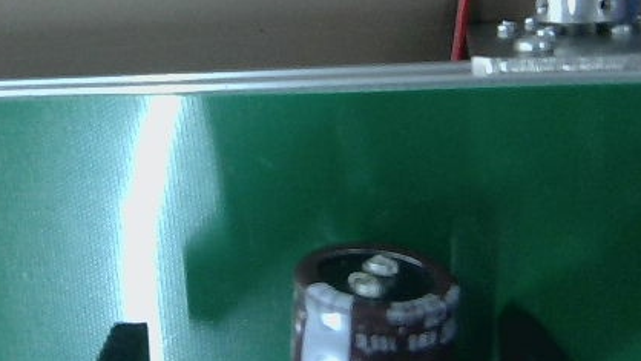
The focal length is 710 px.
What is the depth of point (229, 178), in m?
0.153
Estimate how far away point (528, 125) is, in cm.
13.6
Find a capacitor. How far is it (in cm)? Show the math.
Position in the image: (379, 354)
Edges: (292, 348), (455, 354)
Size in pixels = √((455 - 292)² + (354 - 348)²) = 163 px
True size ≈ 2.8 cm
Depth = focal length × true size / size in pixels = 710 × 2.8 / 163 = 12.2 cm
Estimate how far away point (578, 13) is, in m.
0.156
